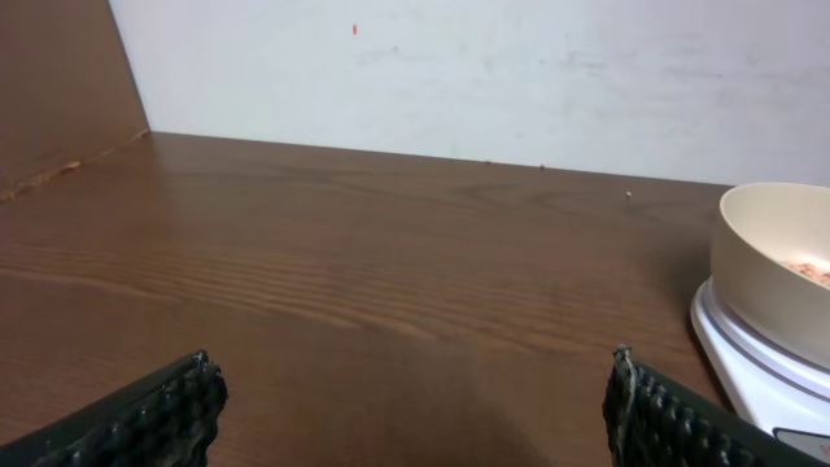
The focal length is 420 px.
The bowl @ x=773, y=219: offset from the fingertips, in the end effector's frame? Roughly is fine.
0.29 metres to the right, then 0.07 metres down, then 0.24 metres forward
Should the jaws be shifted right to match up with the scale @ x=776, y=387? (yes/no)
Yes
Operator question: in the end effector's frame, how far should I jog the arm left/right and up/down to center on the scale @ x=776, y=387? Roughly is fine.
0.23 metres to the right, then 0.13 metres down
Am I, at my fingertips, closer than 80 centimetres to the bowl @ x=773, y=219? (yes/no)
Yes
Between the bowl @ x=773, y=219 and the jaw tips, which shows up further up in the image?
The bowl @ x=773, y=219
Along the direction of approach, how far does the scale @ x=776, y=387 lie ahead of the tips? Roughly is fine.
0.13 metres
